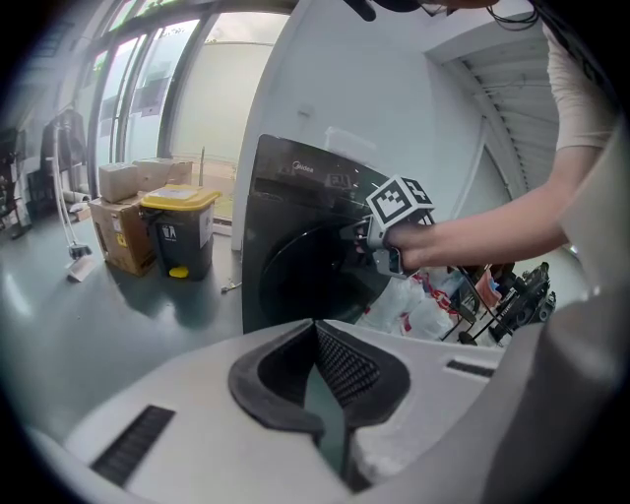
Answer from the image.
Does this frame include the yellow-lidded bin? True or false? True.
